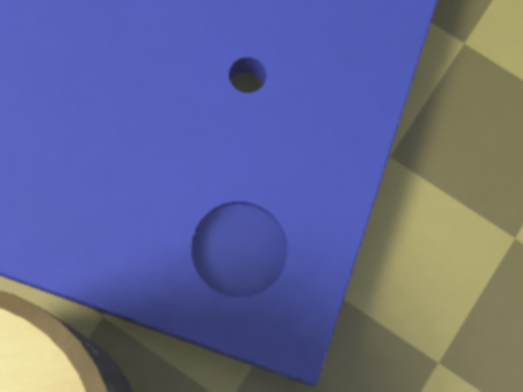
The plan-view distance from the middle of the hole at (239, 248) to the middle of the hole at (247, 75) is 6 centimetres.
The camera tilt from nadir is 11 degrees.
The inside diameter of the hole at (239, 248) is 3 centimetres.
